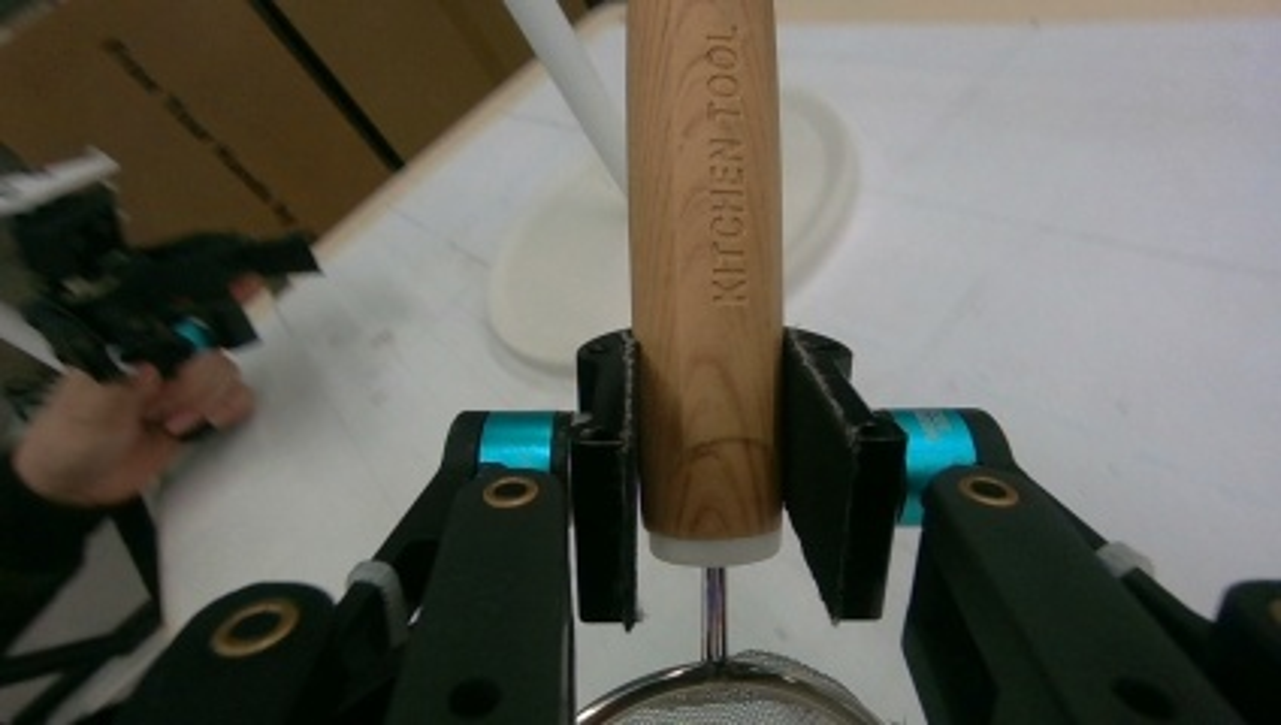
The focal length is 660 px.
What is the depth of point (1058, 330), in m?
0.214
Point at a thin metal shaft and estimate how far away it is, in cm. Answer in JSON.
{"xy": [714, 575], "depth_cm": 9.2}
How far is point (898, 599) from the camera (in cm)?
18.4
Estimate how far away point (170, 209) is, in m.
1.645
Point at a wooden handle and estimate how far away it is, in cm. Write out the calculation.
Position in the image: (705, 203)
Opposite edges: (632, 282), (780, 282)
Apparent span = 780 - 632 = 148 px
True span ~ 2.2 cm
Distance from the camera = focal length * true span / apparent span = 660 * 2.2 / 148 = 9.8 cm
